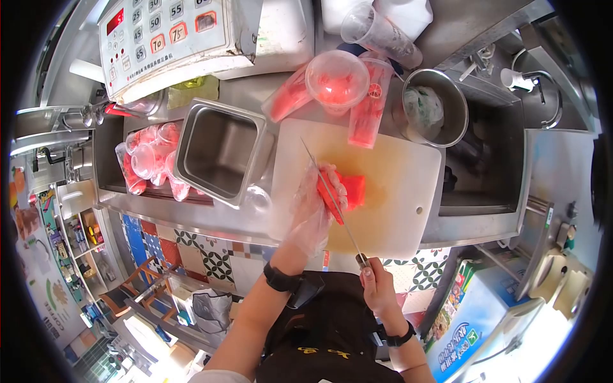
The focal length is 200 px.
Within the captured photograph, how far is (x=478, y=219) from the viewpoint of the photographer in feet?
1.36

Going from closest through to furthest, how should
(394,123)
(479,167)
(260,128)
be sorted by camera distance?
(260,128) < (394,123) < (479,167)

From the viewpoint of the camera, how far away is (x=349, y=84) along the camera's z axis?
0.21 metres

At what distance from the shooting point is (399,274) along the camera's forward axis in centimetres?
138.0

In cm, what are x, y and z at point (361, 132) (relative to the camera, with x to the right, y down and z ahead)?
(9.9, -9.9, 35.4)

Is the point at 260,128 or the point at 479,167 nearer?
the point at 260,128

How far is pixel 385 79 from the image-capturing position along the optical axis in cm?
32.1

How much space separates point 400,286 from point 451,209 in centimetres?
133.0

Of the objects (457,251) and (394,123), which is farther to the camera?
(457,251)

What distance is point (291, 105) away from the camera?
0.37 metres

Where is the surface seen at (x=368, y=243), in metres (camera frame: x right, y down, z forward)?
(0.141, 0.139, 0.435)

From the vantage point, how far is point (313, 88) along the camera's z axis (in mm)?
231

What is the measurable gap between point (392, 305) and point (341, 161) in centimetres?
30.7

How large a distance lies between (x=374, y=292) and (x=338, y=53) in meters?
0.37

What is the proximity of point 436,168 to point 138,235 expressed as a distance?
3.05m

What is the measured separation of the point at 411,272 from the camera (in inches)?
53.68

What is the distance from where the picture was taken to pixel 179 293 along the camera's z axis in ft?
4.65

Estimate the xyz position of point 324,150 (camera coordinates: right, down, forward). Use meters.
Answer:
(0.032, -0.069, 0.402)

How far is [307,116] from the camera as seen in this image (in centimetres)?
47.0

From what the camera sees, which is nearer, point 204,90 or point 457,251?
point 204,90

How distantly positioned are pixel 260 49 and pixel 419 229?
518 mm

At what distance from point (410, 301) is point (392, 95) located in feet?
6.02

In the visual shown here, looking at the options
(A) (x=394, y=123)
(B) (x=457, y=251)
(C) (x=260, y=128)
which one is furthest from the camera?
(B) (x=457, y=251)
